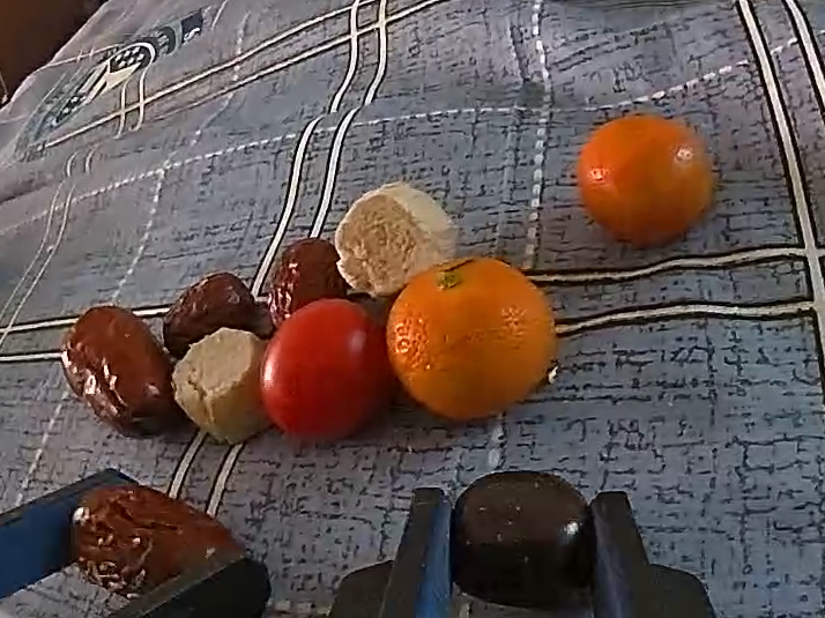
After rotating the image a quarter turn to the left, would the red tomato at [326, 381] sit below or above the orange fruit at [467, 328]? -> Below.
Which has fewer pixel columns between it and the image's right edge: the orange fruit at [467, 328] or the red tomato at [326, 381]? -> The orange fruit.
